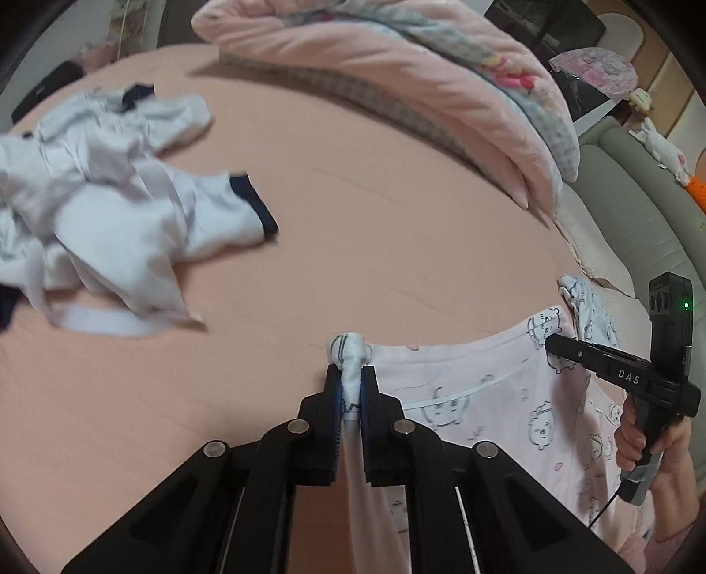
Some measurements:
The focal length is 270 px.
For the pink printed garment at (463, 398) and the pink bed at (353, 230), whose distance to the camera is larger?
1) the pink printed garment
2) the pink bed
2
The surface at (252, 374) or the surface at (388, 202): which one is farther away from the camera?
1) the surface at (252, 374)
2) the surface at (388, 202)
2
Find the real distance, not the image one, between the surface at (252, 374) and the pink printed garment at (463, 398).
1) 8 cm
2) 14 cm
2
Give me the range from the camera to the surface at (273, 248).
1) 85 cm
2) 41 cm
3) 20 cm
3
Need depth of the surface at (143, 412) from the camera.
1) 11 cm
2) 3 cm
3) 6 cm
1
Tell me how far into the scene the surface at (543, 178) sits, measured from the camera.
1) 20 cm
2) 9 cm
3) 42 cm
3
Could you estimate how far the surface at (287, 366) is from the camera?
1) 3 cm
2) 16 cm
3) 7 cm
4) 34 cm
2
How far away does the surface at (493, 439) sit from the point where this was shot?
1) 4 cm
2) 8 cm
3) 16 cm
4) 35 cm
3
